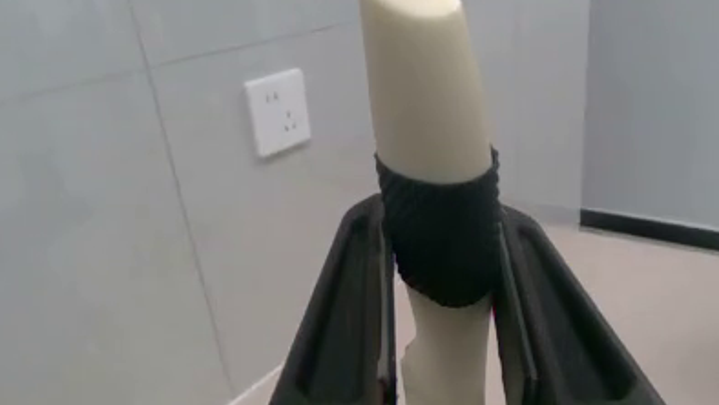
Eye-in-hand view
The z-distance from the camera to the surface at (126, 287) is 23in.
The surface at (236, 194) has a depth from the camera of 27in.
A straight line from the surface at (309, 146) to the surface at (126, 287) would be 11in long.
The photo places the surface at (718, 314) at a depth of 31in.
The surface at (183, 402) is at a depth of 26in.
